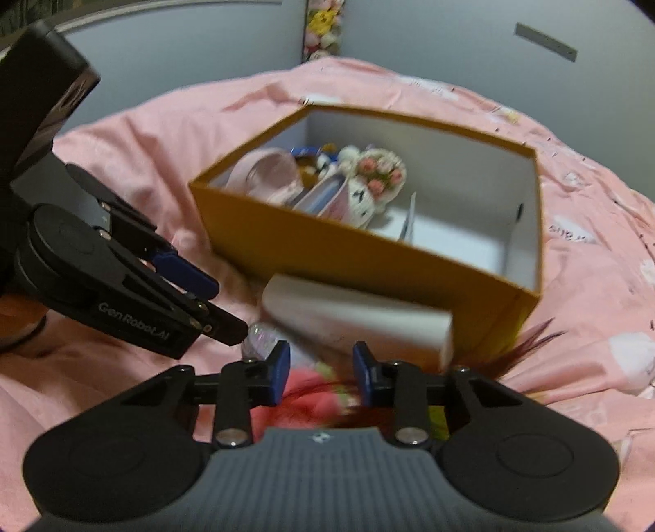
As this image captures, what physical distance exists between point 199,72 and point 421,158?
1.487 m

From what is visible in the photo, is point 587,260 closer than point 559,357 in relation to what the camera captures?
No

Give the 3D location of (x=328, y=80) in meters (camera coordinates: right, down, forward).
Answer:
(0.009, -0.409, 0.547)

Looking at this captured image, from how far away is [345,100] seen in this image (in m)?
0.536

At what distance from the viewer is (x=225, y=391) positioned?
0.251 feet

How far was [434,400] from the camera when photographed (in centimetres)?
8.4

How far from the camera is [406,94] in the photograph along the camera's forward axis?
1.871 ft

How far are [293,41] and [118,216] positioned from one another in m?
2.065

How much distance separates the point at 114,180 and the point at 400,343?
0.941 ft

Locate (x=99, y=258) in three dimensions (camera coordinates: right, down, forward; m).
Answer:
(-0.092, -0.009, 0.104)

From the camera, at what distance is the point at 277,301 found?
0.235 metres

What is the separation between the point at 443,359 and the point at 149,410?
172 millimetres

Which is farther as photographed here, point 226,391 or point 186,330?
point 186,330

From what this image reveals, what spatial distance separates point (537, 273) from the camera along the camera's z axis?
6.16 inches

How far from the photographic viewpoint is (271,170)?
267mm

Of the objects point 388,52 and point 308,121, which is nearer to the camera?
point 308,121

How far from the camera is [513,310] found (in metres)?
0.157

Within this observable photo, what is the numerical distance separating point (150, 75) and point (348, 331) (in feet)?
4.945

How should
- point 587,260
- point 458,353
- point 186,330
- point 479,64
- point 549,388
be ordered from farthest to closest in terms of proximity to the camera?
point 479,64
point 587,260
point 458,353
point 549,388
point 186,330

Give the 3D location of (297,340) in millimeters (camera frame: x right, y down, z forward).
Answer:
(-20, 48, 239)

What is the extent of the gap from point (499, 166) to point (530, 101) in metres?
1.633

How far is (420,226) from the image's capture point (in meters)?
0.343

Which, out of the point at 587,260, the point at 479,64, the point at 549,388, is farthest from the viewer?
the point at 479,64
